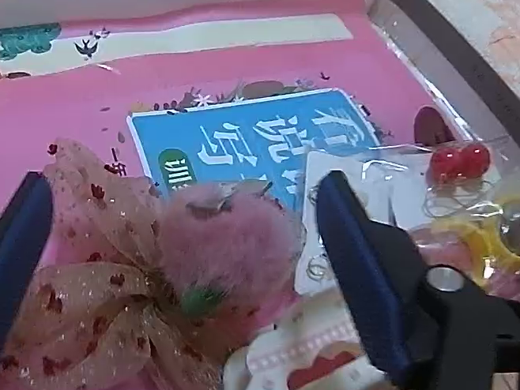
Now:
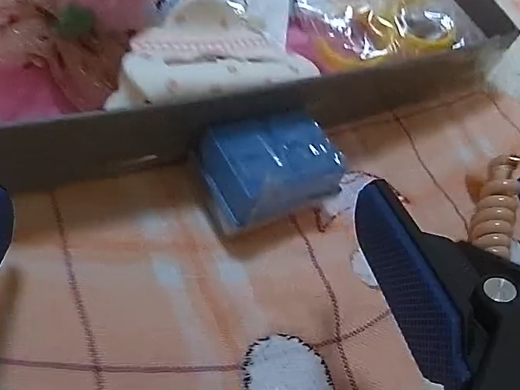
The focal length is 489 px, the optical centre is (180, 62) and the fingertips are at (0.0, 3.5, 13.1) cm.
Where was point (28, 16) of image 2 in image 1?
[120, 310]
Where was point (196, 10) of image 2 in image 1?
[313, 300]
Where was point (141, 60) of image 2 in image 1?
out of view
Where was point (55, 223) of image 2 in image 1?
out of view
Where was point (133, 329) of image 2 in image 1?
out of view
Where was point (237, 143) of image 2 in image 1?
out of view
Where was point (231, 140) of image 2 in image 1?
out of view
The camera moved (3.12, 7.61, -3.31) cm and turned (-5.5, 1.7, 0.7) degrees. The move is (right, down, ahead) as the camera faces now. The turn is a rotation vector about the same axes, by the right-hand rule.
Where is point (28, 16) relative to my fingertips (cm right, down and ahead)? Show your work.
In image 1: (120, 310)
Lens distortion: too large to triangulate
Depth by eye ≈ 16.3 cm
Right of the camera ≈ -5.3 cm
Down from the camera ≈ -1.6 cm
From the fingertips = (right, down, depth) - fingertips = (-5.3, -1.6, 16.3) - (0.0, 3.5, 13.1) = (-5.3, -5.1, 3.2) cm
If I closed now, would that point be between the fingertips? no
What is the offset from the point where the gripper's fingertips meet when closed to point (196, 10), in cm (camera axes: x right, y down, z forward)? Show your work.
In image 1: (313, 300)
Lens distortion: too large to triangulate
Depth by eye ≈ 16.9 cm
Right of the camera = (x - centre x) · depth / focal length = (196 - 180) · 16.9 / 489 = 0.6 cm
Down from the camera = (y - centre y) · depth / focal length = (10 - 62) · 16.9 / 489 = -1.8 cm
From the fingertips = (right, down, depth) - fingertips = (0.6, -1.8, 16.9) - (0.0, 3.5, 13.1) = (0.6, -5.3, 3.8) cm
If I closed now, would that point be between the fingertips? no
